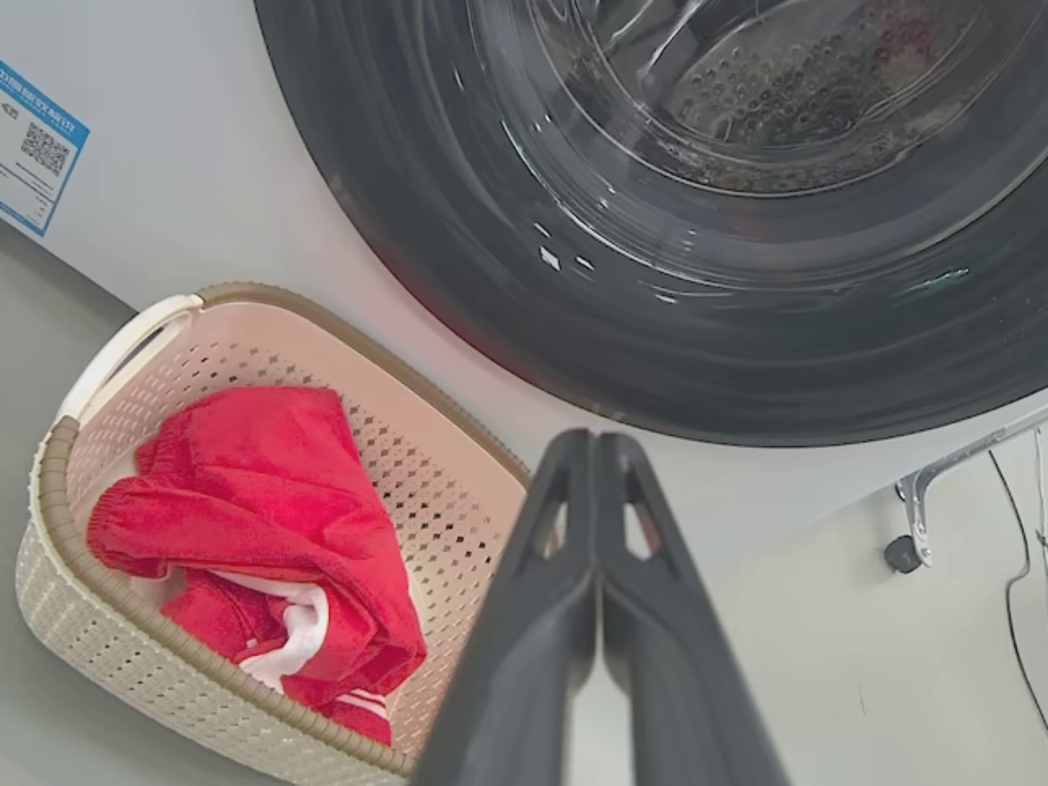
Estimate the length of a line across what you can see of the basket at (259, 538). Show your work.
Actual size: about 22.5 cm
Edge pixels: (169, 726), (358, 334)
Size in the image = sqrt((358 - 169)^2 + (726 - 334)^2) = 435 px
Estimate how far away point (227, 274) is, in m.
0.476
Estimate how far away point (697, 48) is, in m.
0.407
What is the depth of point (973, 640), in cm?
125.6
